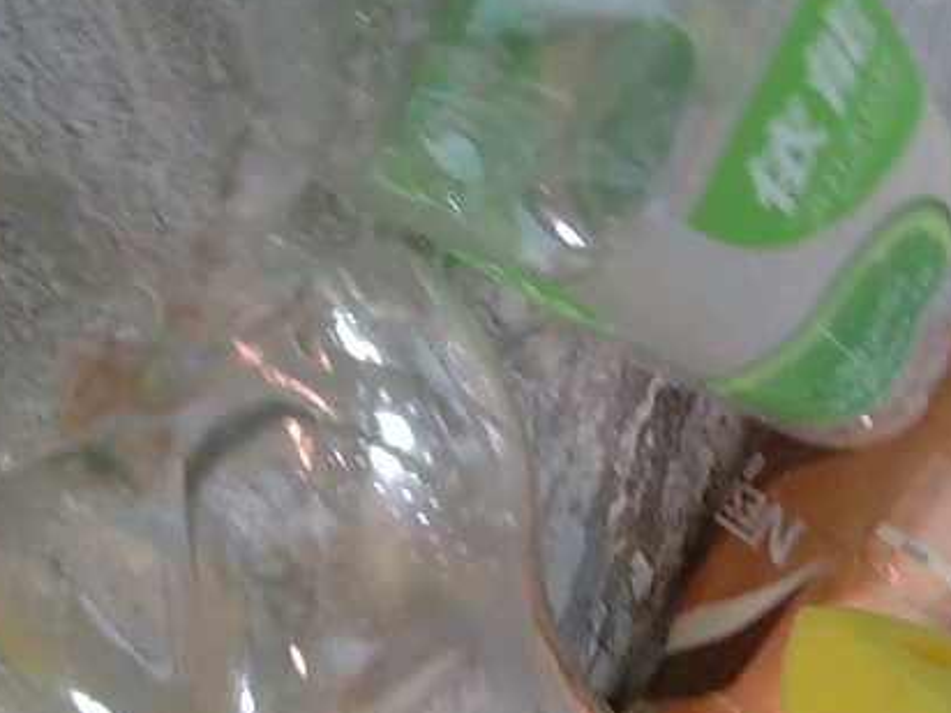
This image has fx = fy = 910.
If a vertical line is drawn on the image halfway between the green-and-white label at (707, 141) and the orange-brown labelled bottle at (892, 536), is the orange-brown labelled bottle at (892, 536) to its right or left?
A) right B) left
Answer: A)
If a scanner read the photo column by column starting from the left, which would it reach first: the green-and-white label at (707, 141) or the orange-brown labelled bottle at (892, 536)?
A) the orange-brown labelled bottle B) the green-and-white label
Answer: B)
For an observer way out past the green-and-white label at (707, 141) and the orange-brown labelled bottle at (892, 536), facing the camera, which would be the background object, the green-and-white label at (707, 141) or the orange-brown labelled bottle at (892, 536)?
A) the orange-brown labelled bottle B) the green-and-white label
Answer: B)
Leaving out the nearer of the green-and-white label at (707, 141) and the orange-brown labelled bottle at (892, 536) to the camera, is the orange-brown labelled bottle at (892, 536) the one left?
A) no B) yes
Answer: B)
